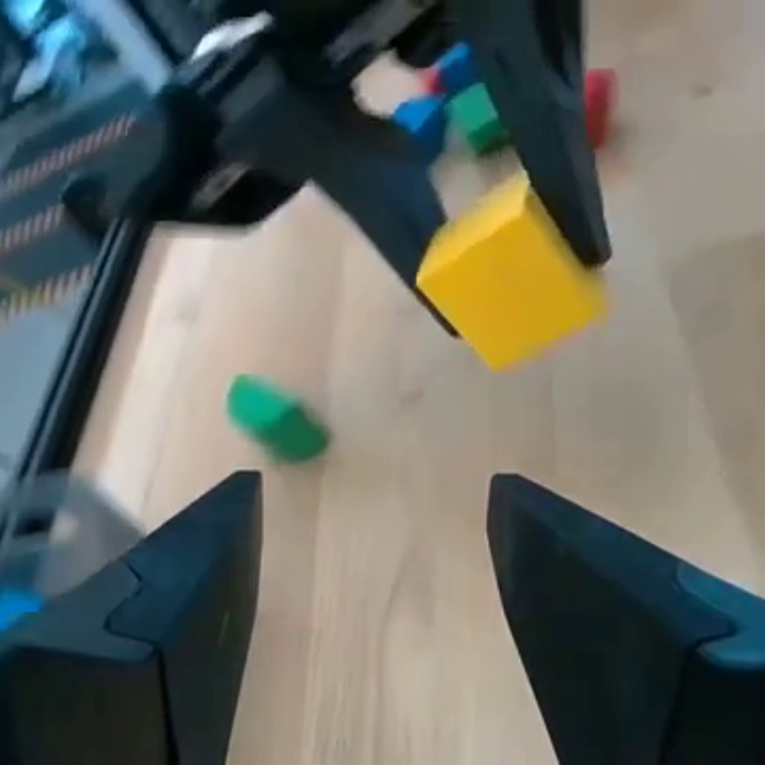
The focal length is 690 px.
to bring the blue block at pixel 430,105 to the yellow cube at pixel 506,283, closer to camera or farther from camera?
Closer

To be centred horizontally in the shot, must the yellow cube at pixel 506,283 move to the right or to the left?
Left

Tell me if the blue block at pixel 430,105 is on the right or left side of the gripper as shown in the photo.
Right

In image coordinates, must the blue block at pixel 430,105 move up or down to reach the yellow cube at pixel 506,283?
Down

